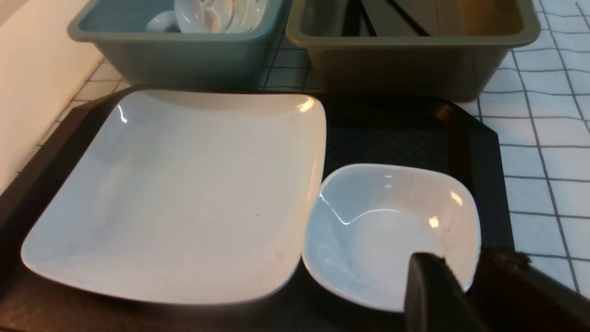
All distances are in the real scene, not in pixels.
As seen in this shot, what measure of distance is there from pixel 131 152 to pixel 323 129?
0.666 ft

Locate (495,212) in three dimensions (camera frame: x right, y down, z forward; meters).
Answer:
(0.150, 0.030, 0.327)

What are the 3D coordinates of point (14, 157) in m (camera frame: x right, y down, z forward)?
(-0.313, -0.018, 0.455)

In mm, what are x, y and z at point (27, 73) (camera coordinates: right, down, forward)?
(-301, -110, 457)

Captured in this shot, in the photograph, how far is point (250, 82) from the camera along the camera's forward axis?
48.3cm

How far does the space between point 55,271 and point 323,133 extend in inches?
10.00

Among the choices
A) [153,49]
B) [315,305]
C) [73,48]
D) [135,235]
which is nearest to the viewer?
[315,305]

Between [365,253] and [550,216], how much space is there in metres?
0.161

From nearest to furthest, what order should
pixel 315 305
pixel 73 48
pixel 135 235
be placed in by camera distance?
pixel 315 305 → pixel 135 235 → pixel 73 48

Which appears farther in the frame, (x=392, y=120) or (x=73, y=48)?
(x=73, y=48)

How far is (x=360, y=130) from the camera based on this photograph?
435 millimetres

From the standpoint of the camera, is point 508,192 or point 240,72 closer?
point 508,192

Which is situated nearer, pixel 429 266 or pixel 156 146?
pixel 429 266

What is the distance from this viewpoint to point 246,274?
0.335m

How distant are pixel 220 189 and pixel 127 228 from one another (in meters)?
0.088

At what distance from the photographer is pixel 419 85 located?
0.432 m

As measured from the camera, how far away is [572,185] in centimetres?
37.2

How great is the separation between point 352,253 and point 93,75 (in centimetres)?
42.6

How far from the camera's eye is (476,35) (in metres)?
0.497

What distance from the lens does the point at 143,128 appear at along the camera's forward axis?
17.97 inches

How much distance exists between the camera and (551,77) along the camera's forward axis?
46.8cm

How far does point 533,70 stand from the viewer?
480mm

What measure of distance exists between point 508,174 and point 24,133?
50.6 centimetres
